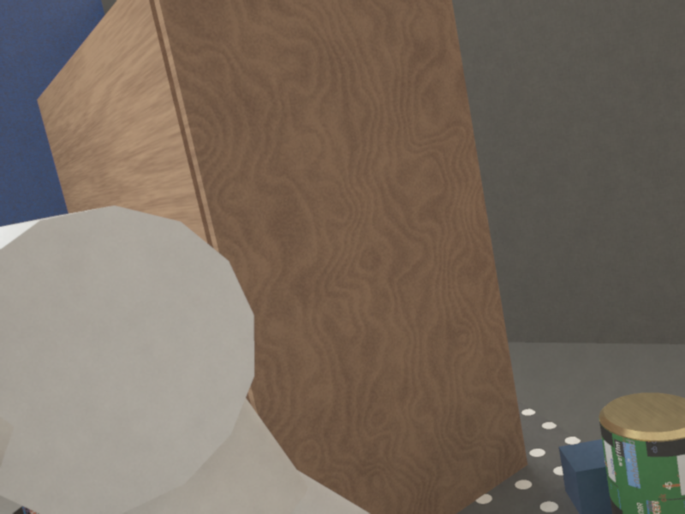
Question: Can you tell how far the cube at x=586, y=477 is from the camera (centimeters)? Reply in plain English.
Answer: The range from the camera to the cube at x=586, y=477 is 52.0 cm.

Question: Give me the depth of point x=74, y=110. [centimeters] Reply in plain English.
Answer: Relative to the camera, point x=74, y=110 sits at a depth of 64.1 cm.

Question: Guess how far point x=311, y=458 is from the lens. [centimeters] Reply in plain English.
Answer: Point x=311, y=458 lies at roughly 47.9 cm from the camera.

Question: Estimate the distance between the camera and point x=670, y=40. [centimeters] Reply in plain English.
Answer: Point x=670, y=40 lies at roughly 247.2 cm from the camera.

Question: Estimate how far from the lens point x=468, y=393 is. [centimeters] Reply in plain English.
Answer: The camera's distance to point x=468, y=393 comes out to 57.6 cm.

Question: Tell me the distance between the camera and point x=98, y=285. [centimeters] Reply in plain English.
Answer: The estimated depth of point x=98, y=285 from the camera is 20.2 cm.

